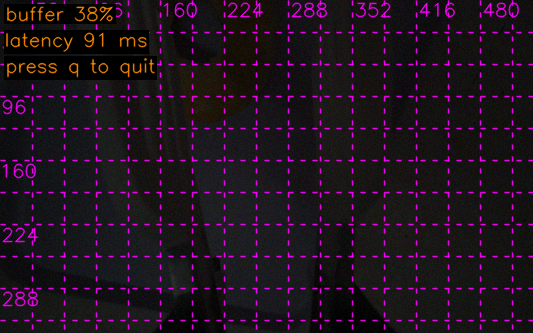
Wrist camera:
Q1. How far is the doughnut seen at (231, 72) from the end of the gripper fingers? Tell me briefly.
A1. Close to 108 mm.

